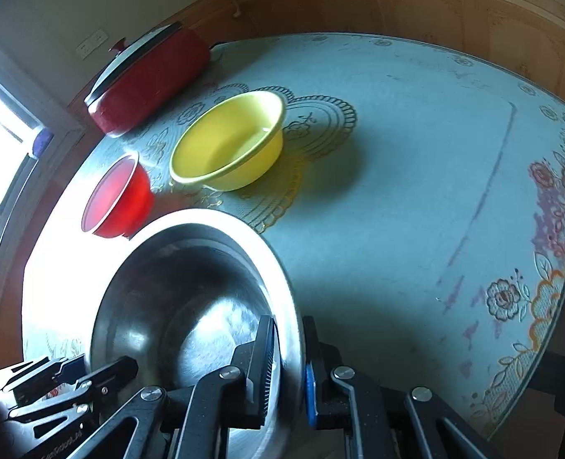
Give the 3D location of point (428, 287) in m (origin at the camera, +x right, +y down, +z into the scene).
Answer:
(0.087, 0.033, 0.132)

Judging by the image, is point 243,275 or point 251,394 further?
point 243,275

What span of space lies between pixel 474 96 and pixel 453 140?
90mm

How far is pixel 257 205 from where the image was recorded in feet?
0.70

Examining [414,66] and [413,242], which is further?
[414,66]

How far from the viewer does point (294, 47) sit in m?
0.37

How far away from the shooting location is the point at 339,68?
28.2 cm

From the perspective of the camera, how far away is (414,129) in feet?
0.63

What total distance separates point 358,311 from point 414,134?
0.509 ft

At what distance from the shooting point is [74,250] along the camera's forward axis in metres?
0.35

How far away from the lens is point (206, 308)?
172mm

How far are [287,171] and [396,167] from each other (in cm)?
9.2

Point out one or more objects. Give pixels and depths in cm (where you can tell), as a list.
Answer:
- steel bowl (183,298): 17.5 cm
- lid (129,57)
- red bowl (119,198): 21.3 cm
- yellow bowl (229,140): 25.9 cm
- floral-cloth table (395,215): 16.3 cm

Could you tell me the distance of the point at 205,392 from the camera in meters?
0.06

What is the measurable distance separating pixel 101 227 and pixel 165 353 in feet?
0.48

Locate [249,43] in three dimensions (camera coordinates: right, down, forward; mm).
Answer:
(-77, -438, 481)

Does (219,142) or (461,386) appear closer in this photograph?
(461,386)

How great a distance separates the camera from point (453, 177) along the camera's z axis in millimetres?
158
